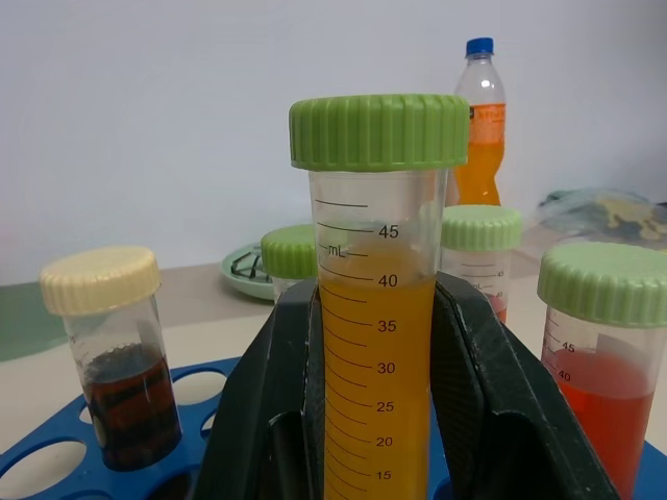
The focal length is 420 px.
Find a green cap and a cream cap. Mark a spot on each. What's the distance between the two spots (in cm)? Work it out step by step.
Green cap: pixel (394, 132), depth ~ 6.9 cm
Cream cap: pixel (100, 280), depth ~ 12.8 cm
Difference in the image plane ~ 8.7 cm
Depth difference = 12.8 - 6.9 = 5.9 cm
Distance = sqrt(difference in the image plane**2 + depth difference**2) = sqrt(8.7**2 + 5.9**2) = 10.5 cm
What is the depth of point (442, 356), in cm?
8.1
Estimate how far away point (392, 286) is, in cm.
8.0
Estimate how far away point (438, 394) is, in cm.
8.3
